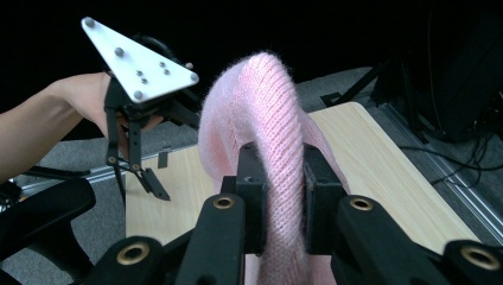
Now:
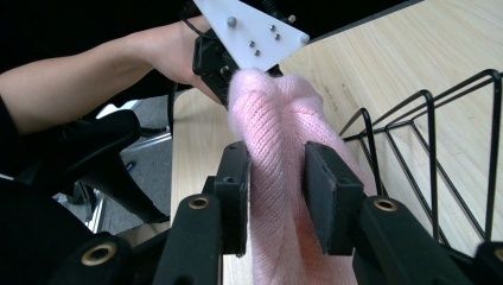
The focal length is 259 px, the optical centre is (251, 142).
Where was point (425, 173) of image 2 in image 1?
hidden
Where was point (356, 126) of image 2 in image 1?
hidden
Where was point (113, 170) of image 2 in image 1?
[60, 233]
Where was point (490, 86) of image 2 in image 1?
hidden
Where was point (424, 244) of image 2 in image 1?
on the gripper
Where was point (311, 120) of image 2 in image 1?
moved
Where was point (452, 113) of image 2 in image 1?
hidden
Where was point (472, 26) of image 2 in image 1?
[332, 137]
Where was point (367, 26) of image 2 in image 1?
hidden
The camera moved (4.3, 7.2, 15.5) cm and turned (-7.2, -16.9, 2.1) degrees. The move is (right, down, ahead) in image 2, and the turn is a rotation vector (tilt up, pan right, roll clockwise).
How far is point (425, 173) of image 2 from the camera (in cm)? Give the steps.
Match in image 1: hidden, so can't triangulate
Depth ≈ 28.0 cm
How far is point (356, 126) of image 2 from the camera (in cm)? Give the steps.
Match in image 1: hidden, so can't triangulate
Depth ≈ 33.5 cm
